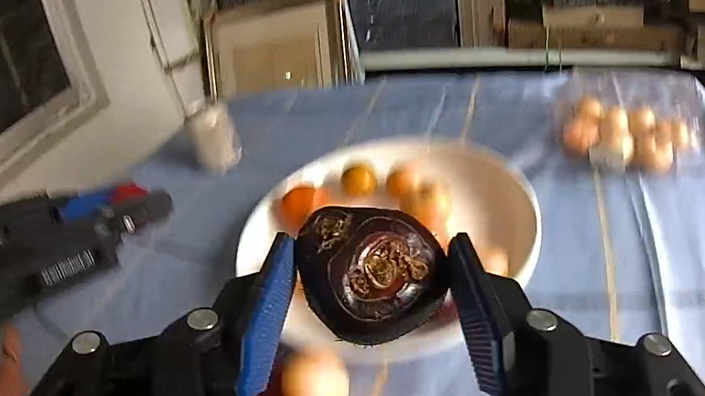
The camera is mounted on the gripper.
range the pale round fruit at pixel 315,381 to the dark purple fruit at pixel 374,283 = 15 centimetres.
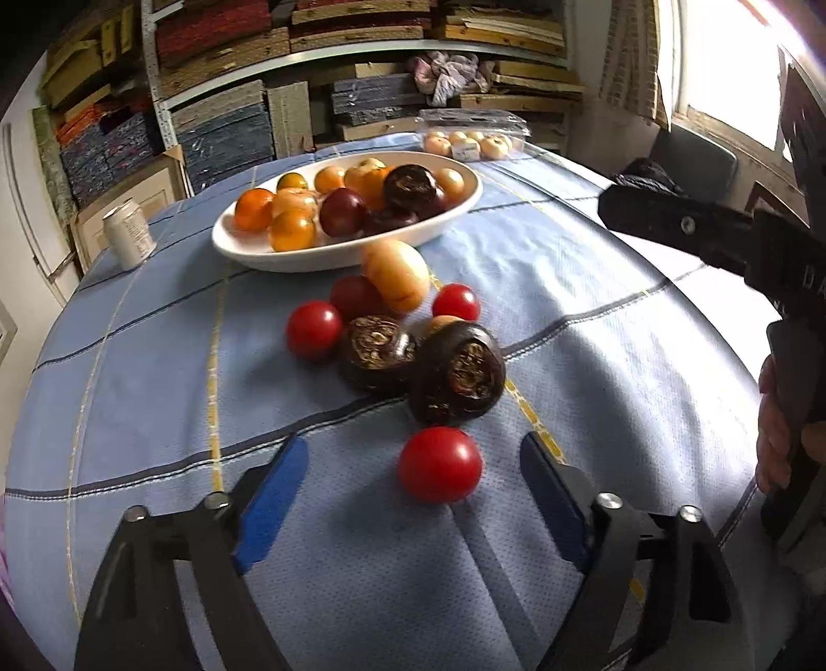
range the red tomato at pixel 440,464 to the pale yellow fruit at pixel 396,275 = 10 centimetres.
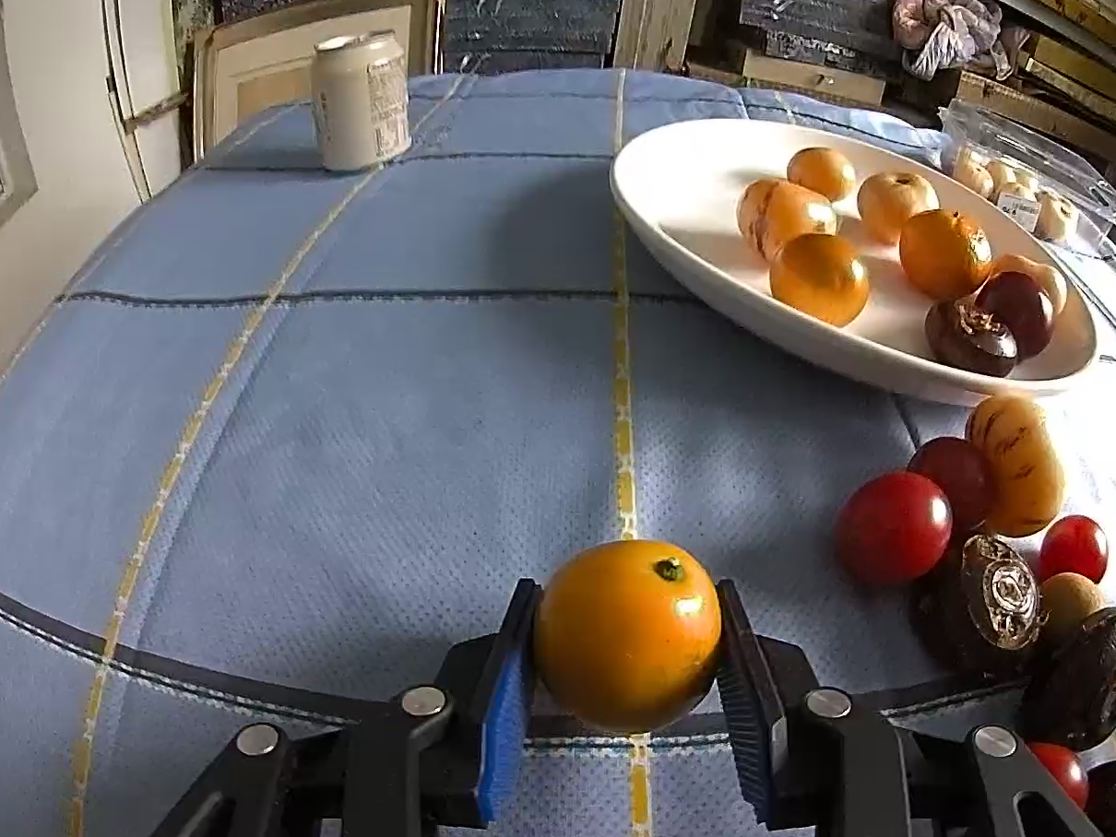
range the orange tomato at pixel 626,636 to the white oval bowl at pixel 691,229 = 22 centimetres.
